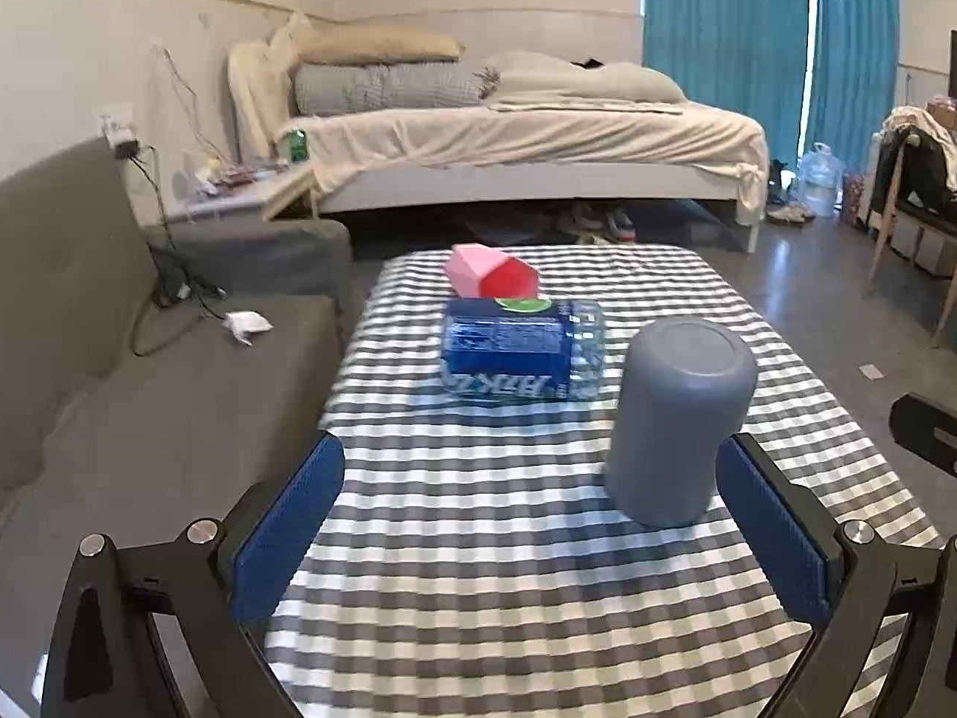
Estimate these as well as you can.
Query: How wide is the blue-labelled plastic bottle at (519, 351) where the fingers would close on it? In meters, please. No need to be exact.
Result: 0.07 m.
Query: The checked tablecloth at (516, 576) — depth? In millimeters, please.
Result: 202 mm.
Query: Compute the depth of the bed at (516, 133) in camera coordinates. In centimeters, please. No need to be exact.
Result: 159 cm.
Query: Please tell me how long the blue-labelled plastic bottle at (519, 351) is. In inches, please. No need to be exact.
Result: 4 in.
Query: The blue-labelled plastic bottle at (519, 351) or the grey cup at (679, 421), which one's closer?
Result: The grey cup.
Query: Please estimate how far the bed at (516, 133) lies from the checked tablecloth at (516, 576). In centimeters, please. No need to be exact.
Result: 159 cm.
